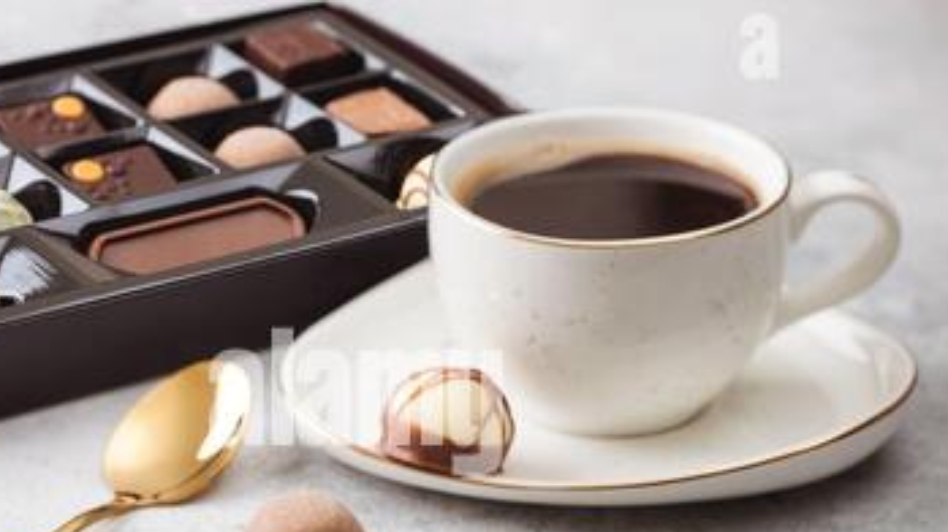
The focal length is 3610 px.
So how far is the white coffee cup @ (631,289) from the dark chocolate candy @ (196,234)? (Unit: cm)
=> Around 14 centimeters.
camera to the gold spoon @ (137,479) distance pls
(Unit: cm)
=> Looks like 84 centimeters.
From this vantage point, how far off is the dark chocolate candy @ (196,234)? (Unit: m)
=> About 0.91 meters.
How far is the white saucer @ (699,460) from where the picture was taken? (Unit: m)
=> Roughly 0.84 meters.
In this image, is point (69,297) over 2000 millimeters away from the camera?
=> no
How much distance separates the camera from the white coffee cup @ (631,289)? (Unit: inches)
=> I'd say 32 inches.
